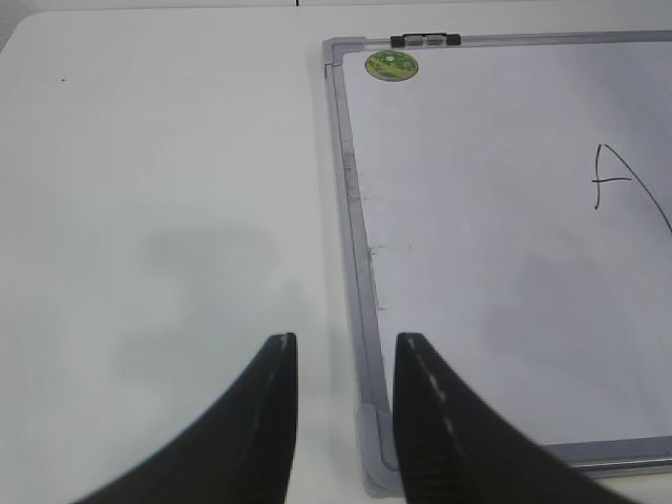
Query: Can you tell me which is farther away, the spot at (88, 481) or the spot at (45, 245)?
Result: spot at (45, 245)
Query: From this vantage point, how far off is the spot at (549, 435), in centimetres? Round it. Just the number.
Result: 30
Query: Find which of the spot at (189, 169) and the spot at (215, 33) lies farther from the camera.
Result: spot at (215, 33)
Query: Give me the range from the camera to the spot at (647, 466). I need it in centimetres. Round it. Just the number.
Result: 29
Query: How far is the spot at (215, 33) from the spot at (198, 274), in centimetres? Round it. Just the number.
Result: 33
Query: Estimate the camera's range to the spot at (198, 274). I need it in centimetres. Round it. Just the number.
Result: 38
